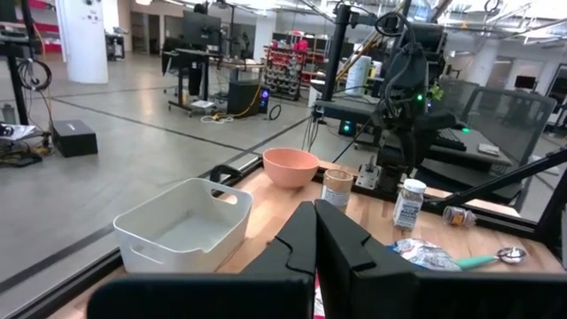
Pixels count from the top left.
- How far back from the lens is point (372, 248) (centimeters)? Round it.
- It's about 7 centimeters away.
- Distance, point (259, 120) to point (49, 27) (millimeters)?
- Approximately 4256 millimeters.
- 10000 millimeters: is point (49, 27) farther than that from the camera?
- nope
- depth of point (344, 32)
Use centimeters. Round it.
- It's about 121 centimeters away.
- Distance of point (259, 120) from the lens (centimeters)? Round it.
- It's roughly 476 centimeters from the lens.
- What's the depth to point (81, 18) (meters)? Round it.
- The depth is 4.53 meters.
